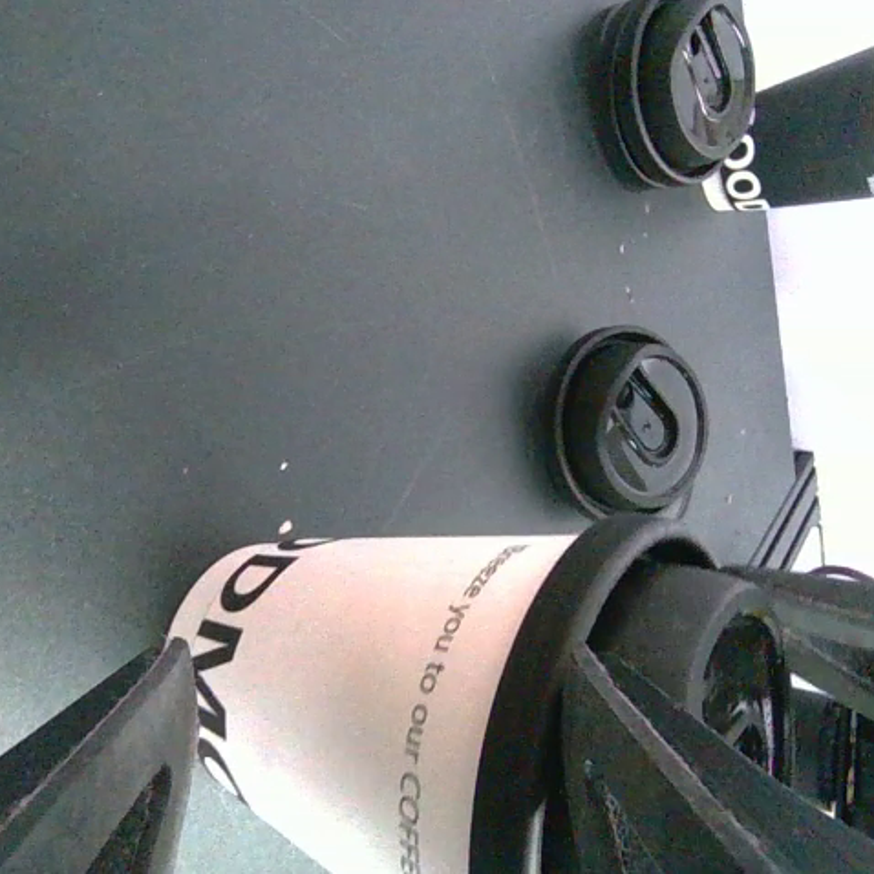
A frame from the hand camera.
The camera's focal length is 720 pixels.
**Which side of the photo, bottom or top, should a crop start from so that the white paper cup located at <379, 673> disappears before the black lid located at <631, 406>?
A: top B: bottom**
B: bottom

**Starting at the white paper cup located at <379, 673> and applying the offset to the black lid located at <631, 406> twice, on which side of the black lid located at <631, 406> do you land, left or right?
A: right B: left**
A: right

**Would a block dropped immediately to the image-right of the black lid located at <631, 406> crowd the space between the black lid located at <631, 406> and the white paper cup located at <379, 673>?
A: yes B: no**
B: no

